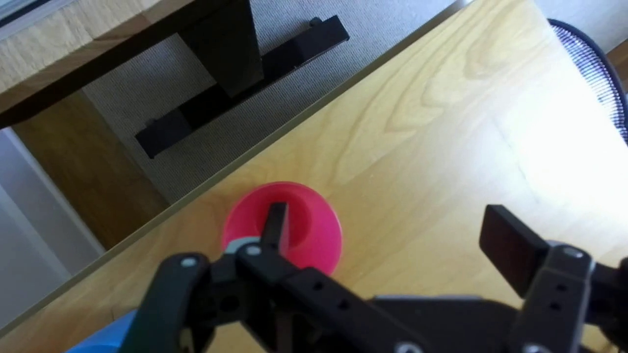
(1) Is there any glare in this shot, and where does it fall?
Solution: Yes, on the right side of the tabletop
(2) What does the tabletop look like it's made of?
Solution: Light-coloured wood
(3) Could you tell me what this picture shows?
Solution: A black gripper reaches over a light wooden tabletop with a round pink object on it, and a black table leg and grey floor are visible beyond the edge.
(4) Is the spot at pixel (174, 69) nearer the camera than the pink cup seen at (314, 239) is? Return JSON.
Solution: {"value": false}
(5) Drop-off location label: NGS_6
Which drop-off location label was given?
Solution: The drop-off location label is NGS_6.
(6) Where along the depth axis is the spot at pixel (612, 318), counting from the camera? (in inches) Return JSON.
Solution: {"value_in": 4.4}
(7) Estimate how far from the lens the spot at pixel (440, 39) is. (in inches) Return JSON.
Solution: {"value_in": 12.6}
